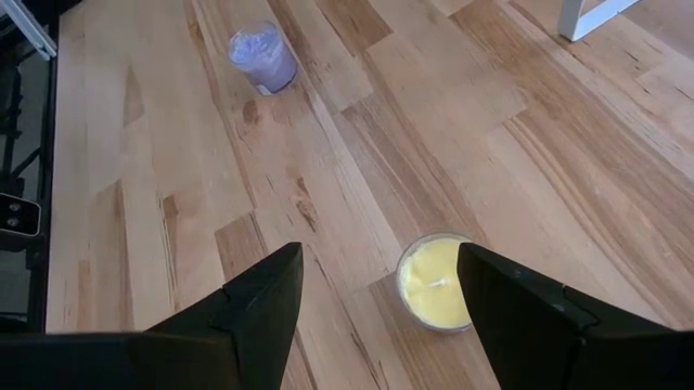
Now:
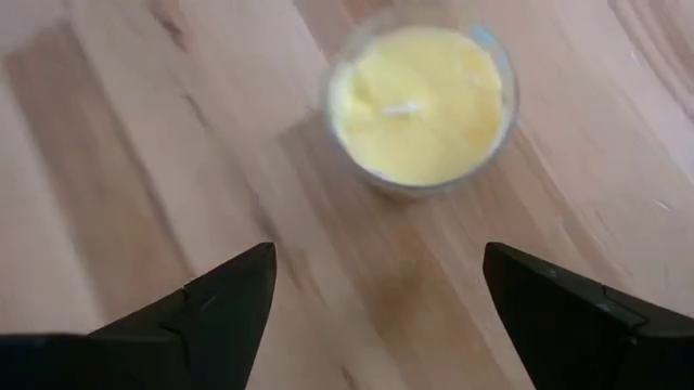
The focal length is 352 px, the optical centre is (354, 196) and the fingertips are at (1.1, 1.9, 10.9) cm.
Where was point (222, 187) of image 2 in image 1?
[333, 316]
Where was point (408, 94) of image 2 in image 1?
[441, 275]
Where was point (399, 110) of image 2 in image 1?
[436, 284]
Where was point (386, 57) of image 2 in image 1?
[429, 253]
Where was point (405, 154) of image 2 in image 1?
[440, 309]
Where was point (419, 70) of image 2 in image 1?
[446, 262]
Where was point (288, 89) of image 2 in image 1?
[375, 258]
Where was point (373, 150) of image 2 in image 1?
[423, 305]
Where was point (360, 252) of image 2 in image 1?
[418, 367]
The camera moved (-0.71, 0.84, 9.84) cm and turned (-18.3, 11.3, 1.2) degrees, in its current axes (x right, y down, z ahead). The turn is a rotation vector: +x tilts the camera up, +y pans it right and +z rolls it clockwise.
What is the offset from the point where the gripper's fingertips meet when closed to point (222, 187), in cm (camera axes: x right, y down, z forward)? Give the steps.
Same point in image 1: (333, 316)
Lens distortion: small
Corrected for the turn = (333, 316) rotated by (18.3, -11.3, -1.2) degrees = (265, 202)
Shift in x = 265 - 222 = 43 px
Pixels from centre = 265 - 354 = -89 px
Depth = (focal length * move right - pixels from centre * move ahead) / shift = (352 * (-0.71) - (-89) * 9.84) / 43 = (-249.92 - (-875.76)) / 43 = 625.84 / 43 = 14.6 cm
Right of the camera = (x - centre x) * depth / focal length = (222 - 354) * 14.6 / 352 = -5.5 cm
Down from the camera = (y - centre y) * depth / focal length = (187 - 196) * 14.6 / 352 = -0.4 cm
Offset = (right, down, depth) - fingertips = (-5.5, -0.4, 14.6) - (1.1, 1.9, 10.9) = (-6.6, -2.3, 3.7) cm
Between the fingers? no
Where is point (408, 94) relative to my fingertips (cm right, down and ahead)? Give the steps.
Same point in image 1: (441, 275)
Lens distortion: small
Corrected for the turn = (441, 275) rotated by (18.3, -11.3, -1.2) degrees = (369, 159)
Shift in y = 159 - 94 = 65 px
Pixels from centre = 159 - 196 = -37 px
Depth = (focal length * move down - pixels from centre * move ahead) / shift = (352 * 0.84 - (-37) * 9.84) / 65 = (295.68 - (-364.08)) / 65 = 659.76 / 65 = 10.2 cm
Right of the camera = (x - centre x) * depth / focal length = (408 - 354) * 10.2 / 352 = 1.6 cm
Down from the camera = (y - centre y) * depth / focal length = (94 - 196) * 10.2 / 352 = -3.0 cm
Offset = (right, down, depth) - fingertips = (1.6, -3.0, 10.2) - (1.1, 1.9, 10.9) = (0.5, -4.9, -0.7) cm
Between the fingers? no
